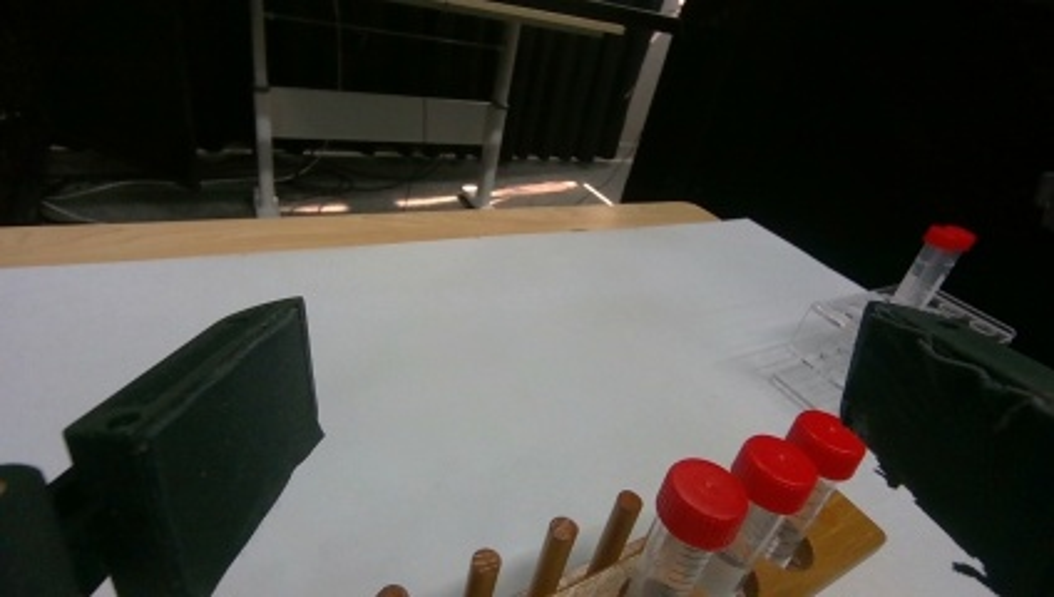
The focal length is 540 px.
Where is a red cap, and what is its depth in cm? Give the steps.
Location: (699, 503)
Opposite edges: (686, 540), (718, 465)
Apparent span = sqrt((718 - 686)**2 + (540 - 465)**2) = 82 px
True span ~ 2.1 cm
Distance = focal length * true span / apparent span = 540 * 2.1 / 82 = 13.8 cm
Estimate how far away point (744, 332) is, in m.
0.469
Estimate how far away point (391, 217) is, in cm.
54.9
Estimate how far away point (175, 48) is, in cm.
131.3
